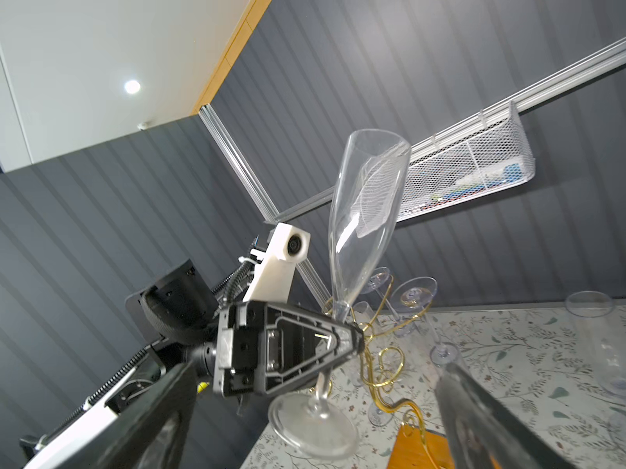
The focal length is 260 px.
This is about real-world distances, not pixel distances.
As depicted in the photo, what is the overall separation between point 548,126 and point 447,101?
7.44 inches

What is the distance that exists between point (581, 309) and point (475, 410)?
0.406 meters

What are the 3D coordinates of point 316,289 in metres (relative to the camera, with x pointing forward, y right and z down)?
(1.146, 0.015, 0.221)

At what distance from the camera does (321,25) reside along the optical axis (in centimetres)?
61.8

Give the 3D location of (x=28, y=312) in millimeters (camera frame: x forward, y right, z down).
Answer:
(603, -638, 165)

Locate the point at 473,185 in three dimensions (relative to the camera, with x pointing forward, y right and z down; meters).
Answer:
(0.519, 0.321, -0.092)

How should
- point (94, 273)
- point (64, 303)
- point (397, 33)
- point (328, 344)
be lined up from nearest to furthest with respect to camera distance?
point (328, 344) → point (397, 33) → point (64, 303) → point (94, 273)

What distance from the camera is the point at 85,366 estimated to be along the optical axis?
0.645 metres

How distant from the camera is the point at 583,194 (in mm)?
508

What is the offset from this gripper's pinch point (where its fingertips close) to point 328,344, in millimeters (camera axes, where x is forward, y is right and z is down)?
(98, 11, 27)

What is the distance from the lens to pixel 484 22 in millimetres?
460

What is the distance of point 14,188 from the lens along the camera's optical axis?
0.628 meters

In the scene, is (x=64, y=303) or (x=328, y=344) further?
(x=64, y=303)

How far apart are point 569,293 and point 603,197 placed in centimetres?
24.1

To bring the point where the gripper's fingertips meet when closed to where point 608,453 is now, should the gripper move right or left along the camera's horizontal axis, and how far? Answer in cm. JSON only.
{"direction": "right", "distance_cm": 43.8}

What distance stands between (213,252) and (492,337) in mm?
843

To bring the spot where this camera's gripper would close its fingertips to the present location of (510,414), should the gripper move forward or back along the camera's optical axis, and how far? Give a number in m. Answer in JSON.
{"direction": "back", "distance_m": 0.029}

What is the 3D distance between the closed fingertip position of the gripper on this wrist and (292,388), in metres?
0.121

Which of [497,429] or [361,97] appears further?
[361,97]

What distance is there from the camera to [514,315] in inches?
25.83

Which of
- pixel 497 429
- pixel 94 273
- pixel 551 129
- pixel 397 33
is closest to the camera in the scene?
pixel 497 429

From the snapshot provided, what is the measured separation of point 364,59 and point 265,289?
582mm

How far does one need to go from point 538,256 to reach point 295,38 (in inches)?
30.82

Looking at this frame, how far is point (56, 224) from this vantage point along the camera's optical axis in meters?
0.663

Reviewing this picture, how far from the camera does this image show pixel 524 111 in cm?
49.3

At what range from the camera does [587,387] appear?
0.463 m
